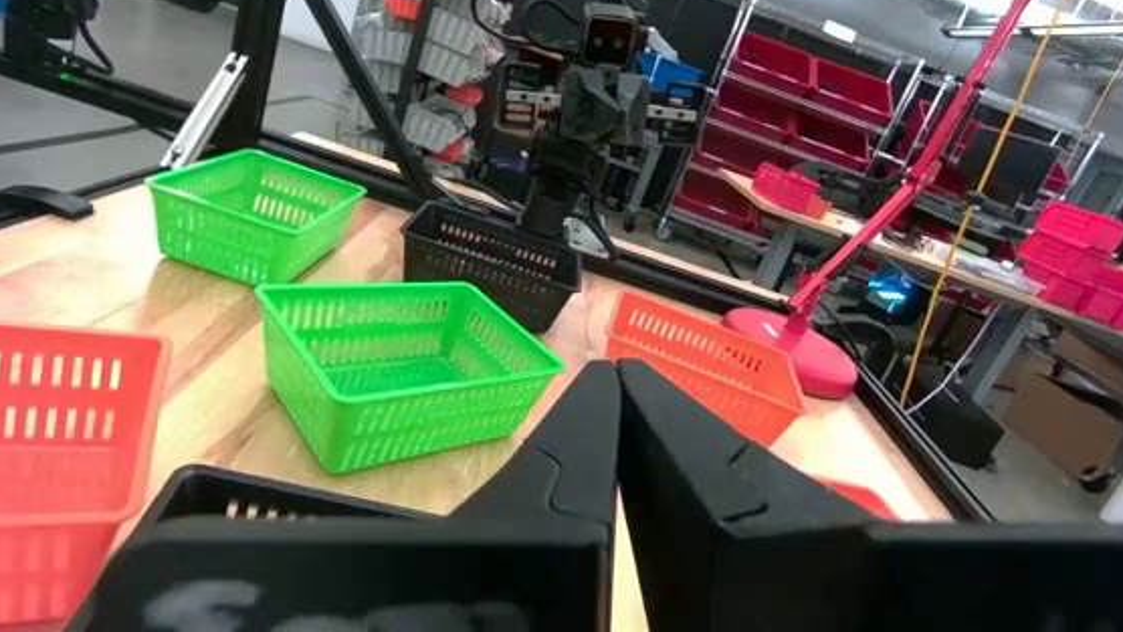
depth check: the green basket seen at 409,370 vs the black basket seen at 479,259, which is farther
The black basket
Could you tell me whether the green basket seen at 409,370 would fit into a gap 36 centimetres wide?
Yes
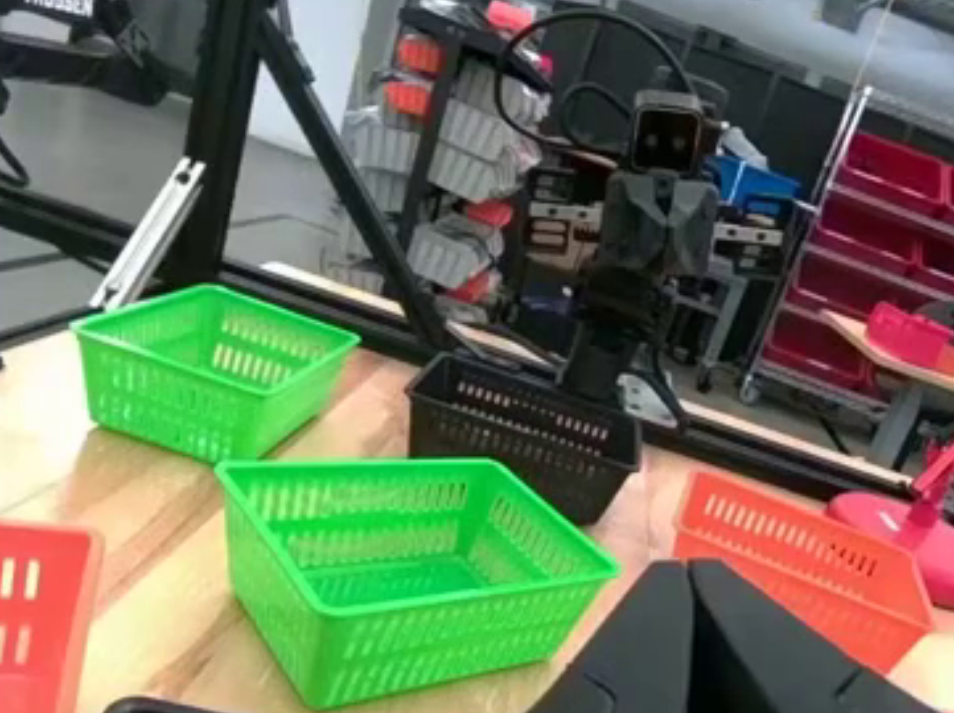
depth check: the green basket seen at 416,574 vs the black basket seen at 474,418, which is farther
The black basket
